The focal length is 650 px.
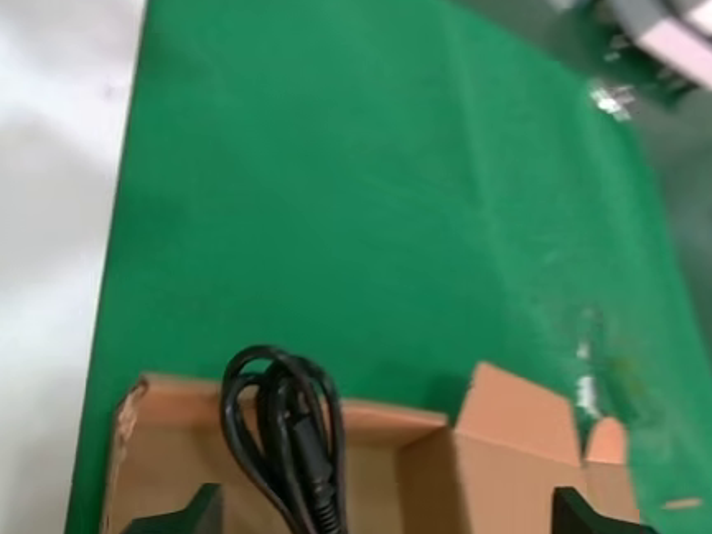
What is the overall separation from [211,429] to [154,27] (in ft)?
0.92

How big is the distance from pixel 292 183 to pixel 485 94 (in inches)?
11.32

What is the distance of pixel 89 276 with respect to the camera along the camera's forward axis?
34.1 centimetres

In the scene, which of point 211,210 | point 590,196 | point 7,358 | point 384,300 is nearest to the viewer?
point 7,358

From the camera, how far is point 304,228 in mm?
441

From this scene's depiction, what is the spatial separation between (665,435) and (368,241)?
319 mm

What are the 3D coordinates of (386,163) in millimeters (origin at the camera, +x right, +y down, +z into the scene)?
(24, -83, 517)

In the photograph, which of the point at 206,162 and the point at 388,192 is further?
the point at 388,192

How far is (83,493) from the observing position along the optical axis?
0.29 m

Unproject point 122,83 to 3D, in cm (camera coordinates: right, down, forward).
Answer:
(-15.0, -11.8, 41.0)

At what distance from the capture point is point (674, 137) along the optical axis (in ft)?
8.92

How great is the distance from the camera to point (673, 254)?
70.9 cm

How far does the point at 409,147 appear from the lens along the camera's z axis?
1.782 ft

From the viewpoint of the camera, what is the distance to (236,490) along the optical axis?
0.34m

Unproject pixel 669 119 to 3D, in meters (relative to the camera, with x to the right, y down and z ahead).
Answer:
(1.358, -0.639, 2.769)

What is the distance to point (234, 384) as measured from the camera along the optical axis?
11.68 inches

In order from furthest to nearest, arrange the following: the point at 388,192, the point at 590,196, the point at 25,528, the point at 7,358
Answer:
the point at 590,196 > the point at 388,192 > the point at 7,358 > the point at 25,528

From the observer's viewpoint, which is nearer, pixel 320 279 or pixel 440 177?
pixel 320 279

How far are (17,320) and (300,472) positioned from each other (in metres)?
0.15

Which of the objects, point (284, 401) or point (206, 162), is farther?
point (206, 162)

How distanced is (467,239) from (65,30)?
33.0 centimetres

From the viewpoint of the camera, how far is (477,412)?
1.282 feet

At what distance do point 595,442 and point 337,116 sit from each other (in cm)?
32.3
